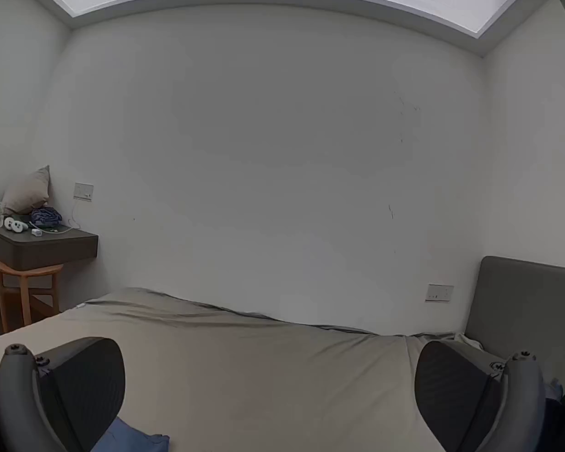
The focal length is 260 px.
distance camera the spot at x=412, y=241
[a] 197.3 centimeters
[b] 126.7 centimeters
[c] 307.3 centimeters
b
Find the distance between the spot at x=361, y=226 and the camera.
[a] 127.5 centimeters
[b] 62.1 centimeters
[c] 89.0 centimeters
a
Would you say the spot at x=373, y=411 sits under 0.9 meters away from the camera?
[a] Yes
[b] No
a
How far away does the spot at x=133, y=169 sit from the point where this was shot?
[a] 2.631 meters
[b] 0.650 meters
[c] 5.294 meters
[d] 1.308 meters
d
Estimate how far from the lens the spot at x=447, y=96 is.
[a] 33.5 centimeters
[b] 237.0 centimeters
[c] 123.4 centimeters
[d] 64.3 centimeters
c
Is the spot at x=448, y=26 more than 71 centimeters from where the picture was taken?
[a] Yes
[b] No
a
